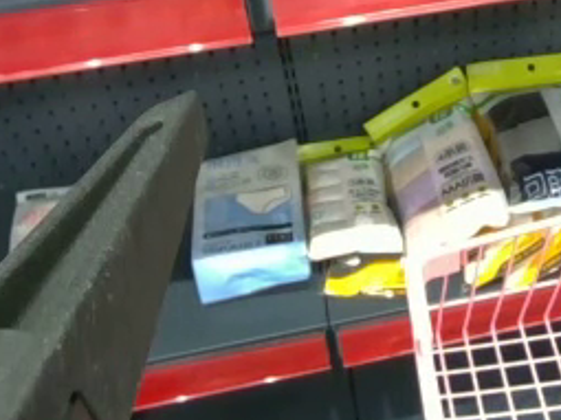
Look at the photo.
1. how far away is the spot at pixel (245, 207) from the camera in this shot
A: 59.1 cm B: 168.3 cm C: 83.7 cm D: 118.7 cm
C
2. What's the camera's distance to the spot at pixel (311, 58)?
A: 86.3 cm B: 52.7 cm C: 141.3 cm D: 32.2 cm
A
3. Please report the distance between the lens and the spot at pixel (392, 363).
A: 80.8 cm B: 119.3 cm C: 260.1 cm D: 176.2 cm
B
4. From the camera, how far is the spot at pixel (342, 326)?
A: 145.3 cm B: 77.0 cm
B
